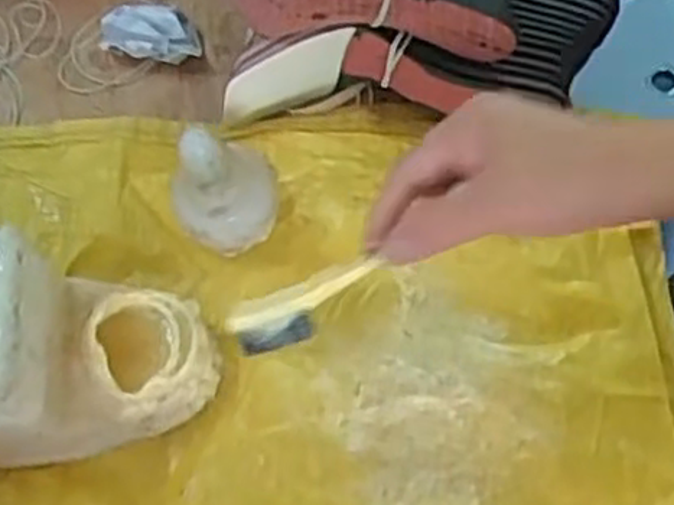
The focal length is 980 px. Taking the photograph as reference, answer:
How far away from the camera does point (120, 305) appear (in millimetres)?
595

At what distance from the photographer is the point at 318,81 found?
68.7cm

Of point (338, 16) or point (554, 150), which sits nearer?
point (554, 150)

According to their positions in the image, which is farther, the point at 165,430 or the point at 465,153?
the point at 165,430

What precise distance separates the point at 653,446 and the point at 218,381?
26.0cm

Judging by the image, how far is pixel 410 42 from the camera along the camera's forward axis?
64.5cm

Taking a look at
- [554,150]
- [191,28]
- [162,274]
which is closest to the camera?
[554,150]

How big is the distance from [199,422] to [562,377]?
222 mm

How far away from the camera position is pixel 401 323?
2.062ft

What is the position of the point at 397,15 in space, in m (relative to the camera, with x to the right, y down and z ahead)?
(0.038, -0.150, 0.618)

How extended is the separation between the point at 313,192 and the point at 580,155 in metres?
0.27

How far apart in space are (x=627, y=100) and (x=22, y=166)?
80.3 centimetres

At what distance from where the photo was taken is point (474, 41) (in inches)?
24.88

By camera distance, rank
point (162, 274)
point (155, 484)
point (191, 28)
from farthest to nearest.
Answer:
point (191, 28) → point (162, 274) → point (155, 484)

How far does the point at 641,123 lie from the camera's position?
1.376 feet

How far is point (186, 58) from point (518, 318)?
31.1 centimetres

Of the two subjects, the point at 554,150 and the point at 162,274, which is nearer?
the point at 554,150

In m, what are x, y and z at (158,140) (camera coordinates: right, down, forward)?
(-0.126, -0.079, 0.684)

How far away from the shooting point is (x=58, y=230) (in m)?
0.65

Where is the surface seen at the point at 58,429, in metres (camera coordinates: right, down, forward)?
(-0.161, 0.102, 0.560)

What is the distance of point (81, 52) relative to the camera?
2.418ft

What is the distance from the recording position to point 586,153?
0.42 meters

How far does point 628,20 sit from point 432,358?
783 mm
